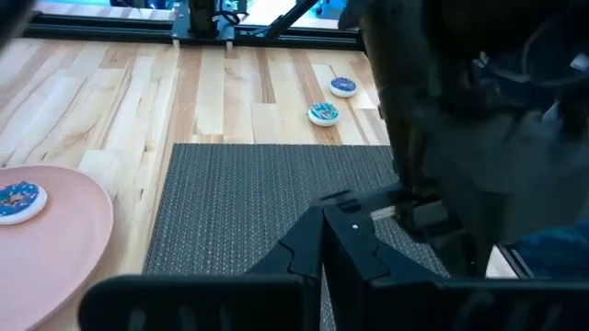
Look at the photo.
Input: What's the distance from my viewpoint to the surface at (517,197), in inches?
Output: 4.9 inches
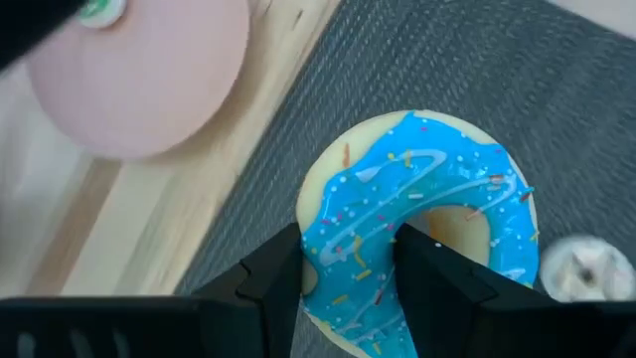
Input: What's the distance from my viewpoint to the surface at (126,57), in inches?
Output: 10.5 inches
